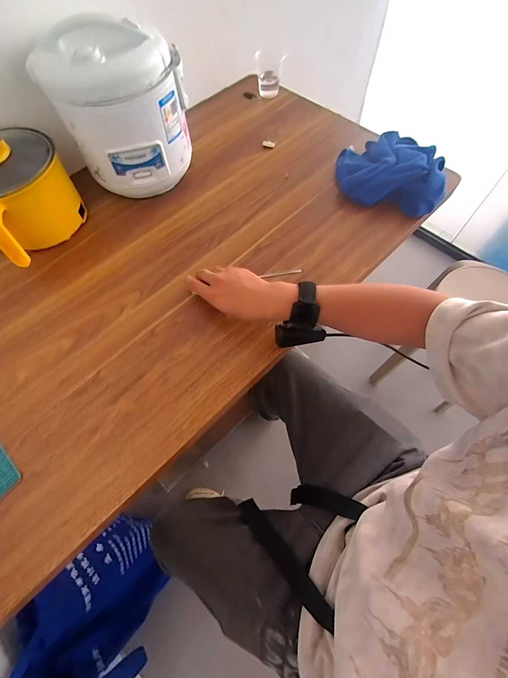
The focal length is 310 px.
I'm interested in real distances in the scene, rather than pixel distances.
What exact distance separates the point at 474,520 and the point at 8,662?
871 millimetres

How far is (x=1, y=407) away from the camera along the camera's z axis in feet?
1.455

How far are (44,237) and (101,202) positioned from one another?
0.136 meters

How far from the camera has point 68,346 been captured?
484mm

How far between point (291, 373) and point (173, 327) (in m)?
0.260

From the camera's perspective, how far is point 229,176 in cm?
65.5

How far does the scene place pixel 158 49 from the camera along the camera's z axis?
49.0cm

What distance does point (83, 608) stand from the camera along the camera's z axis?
68.1 centimetres

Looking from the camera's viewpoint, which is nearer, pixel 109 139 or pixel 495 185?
pixel 109 139

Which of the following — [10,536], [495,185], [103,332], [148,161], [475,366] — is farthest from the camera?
[495,185]

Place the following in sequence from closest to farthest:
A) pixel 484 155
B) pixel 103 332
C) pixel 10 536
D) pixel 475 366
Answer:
pixel 475 366
pixel 10 536
pixel 103 332
pixel 484 155

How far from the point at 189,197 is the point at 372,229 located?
0.361m

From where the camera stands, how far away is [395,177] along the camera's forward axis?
21.89 inches

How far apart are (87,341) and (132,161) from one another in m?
0.323

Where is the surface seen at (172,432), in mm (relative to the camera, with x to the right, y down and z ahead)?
(-112, 128, 422)

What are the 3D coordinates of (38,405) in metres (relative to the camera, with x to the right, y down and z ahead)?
(-0.317, 0.097, 0.447)

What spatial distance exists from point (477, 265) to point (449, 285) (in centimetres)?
8.3

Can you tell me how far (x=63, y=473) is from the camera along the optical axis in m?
0.404

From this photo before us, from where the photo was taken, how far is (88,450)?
16.32 inches

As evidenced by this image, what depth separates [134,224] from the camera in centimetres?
61.4

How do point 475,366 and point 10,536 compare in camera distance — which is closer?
point 475,366

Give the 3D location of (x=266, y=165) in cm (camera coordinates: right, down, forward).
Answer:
(2.6, -38.3, 68.1)

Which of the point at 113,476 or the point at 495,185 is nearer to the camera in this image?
the point at 113,476
